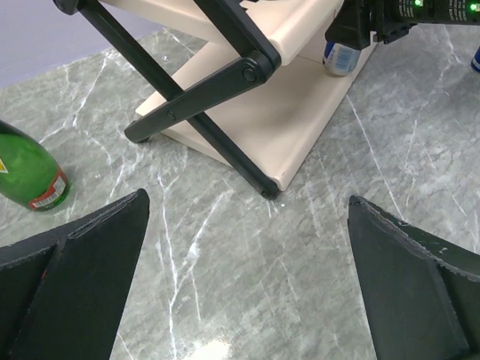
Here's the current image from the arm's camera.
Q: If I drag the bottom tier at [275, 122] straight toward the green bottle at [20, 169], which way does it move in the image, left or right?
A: left
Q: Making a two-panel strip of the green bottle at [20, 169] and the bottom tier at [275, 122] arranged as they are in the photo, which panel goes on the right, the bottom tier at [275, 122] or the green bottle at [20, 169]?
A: the bottom tier
